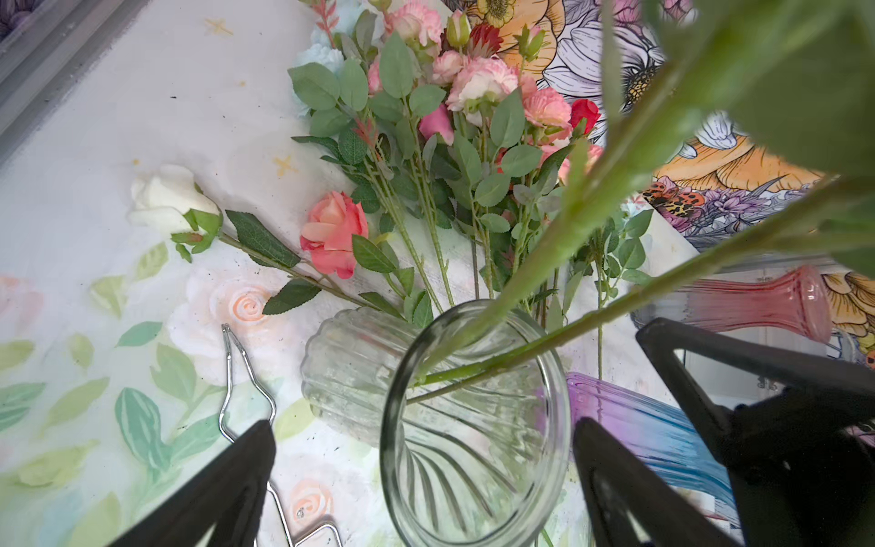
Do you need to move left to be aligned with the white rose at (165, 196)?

Yes

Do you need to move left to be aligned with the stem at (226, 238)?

Yes

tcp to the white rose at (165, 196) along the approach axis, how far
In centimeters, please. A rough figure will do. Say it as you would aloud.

Fifteen centimetres

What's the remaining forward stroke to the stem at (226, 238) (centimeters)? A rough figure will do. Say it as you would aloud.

Eighteen centimetres

